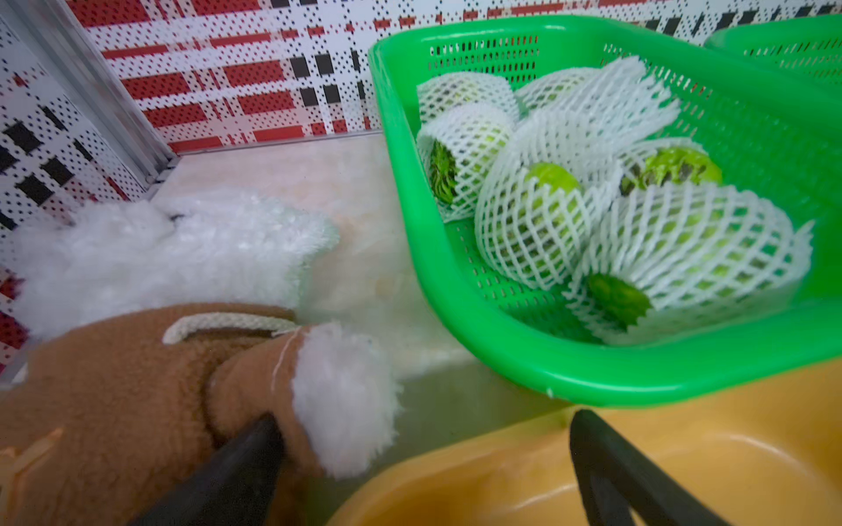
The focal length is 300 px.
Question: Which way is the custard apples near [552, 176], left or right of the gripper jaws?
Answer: right

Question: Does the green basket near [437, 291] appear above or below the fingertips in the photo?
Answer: above

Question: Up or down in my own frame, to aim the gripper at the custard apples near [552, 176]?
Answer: up

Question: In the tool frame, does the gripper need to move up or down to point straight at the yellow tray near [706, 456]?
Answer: down

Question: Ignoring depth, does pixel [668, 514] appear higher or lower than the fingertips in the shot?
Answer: lower

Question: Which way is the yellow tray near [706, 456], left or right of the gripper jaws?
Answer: right

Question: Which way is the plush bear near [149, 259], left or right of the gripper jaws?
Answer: left

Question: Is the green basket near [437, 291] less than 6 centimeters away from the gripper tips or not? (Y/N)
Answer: Y

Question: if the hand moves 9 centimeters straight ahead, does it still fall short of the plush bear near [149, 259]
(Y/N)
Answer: N

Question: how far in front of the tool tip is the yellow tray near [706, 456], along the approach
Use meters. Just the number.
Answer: 0.026

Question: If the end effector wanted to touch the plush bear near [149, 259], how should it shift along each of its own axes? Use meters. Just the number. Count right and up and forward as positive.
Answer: (-0.120, 0.030, 0.053)

